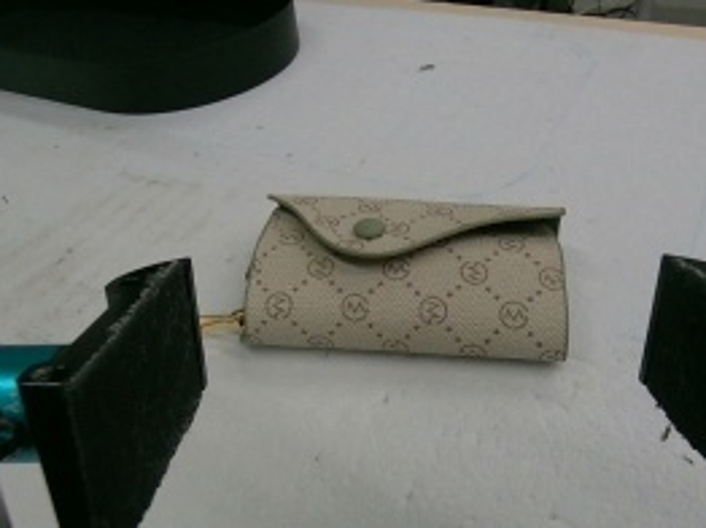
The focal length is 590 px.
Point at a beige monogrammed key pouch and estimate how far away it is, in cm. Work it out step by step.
Pixel: (383, 276)
Endpoints: (252, 268), (564, 285)
Apparent size = sqrt((564 - 252)^2 + (285 - 268)^2) = 312 px
Actual size ≈ 9.8 cm
Distance = focal length * actual size / apparent size = 590 * 9.8 / 312 = 18.5 cm
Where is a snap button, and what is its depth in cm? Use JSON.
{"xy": [370, 227], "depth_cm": 18.9}
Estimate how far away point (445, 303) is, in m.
0.179
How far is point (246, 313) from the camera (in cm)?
18.8
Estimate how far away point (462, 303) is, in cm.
17.8
